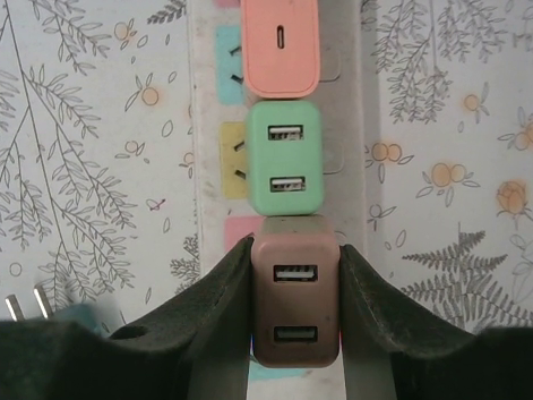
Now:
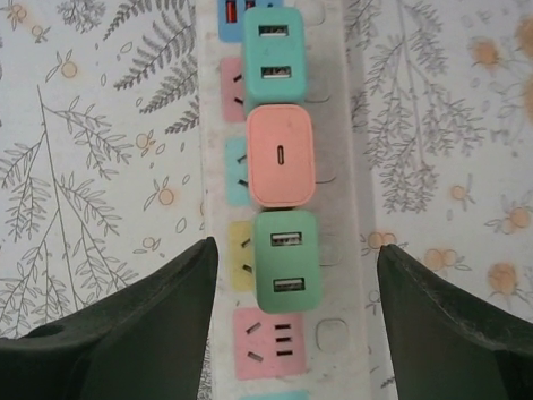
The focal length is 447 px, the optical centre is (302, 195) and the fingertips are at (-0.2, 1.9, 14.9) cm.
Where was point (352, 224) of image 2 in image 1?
[357, 131]
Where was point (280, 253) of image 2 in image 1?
[278, 148]
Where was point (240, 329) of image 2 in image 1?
[232, 239]
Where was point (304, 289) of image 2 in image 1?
[305, 190]
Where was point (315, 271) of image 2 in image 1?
[317, 170]
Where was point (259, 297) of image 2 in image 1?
[253, 199]
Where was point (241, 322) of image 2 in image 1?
[233, 232]
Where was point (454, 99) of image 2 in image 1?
out of view
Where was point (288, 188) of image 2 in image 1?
[288, 76]
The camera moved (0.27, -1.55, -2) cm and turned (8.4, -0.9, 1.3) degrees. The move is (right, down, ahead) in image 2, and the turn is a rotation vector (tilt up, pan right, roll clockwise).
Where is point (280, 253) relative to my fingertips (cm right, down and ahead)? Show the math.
In image 1: (278, 148)
Lens distortion: small
With the camera's turn undone = (278, 148) rotated by (-8.4, 0.9, -1.3) degrees = (285, 214)
Disparity in y = 214 - 253 = -39 px
Pixels from centre = 214 - 195 = 19 px
Depth = (focal length · move down - pixels from centre · move ahead) / disparity = (447 · (-1.55) - 19 · (-2)) / (-39) = (-692.85 - (-38)) / (-39) = -654.85 / (-39) = 16.8 cm
Right of the camera = (x - centre x) · depth / focal length = (280 - 302) · 16.8 / 447 = -0.8 cm
Down from the camera = (y - centre y) · depth / focal length = (253 - 195) · 16.8 / 447 = 2.2 cm
From the fingertips = (right, down, depth) - fingertips = (-0.8, 2.2, 16.8) - (-0.2, 1.9, 14.9) = (-0.6, 0.3, 1.9) cm
Between the fingers? maybe
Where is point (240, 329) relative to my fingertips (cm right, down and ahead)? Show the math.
In image 1: (232, 239)
Lens distortion: small
With the camera's turn undone = (232, 239) rotated by (-8.4, 0.9, -1.3) degrees = (239, 308)
Disparity in y = 308 - 329 = -21 px
Pixels from centre = 308 - 195 = 113 px
Depth = (focal length · move down - pixels from centre · move ahead) / disparity = (447 · (-1.55) - 113 · (-2)) / (-21) = (-692.85 - (-226)) / (-21) = -466.85 / (-21) = 22.2 cm
Right of the camera = (x - centre x) · depth / focal length = (240 - 302) · 22.2 / 447 = -3.1 cm
Down from the camera = (y - centre y) · depth / focal length = (329 - 195) · 22.2 / 447 = 6.7 cm
From the fingertips = (right, down, depth) - fingertips = (-3.1, 6.7, 22.2) - (-0.2, 1.9, 14.9) = (-2.9, 4.8, 7.3) cm
Between the fingers? no
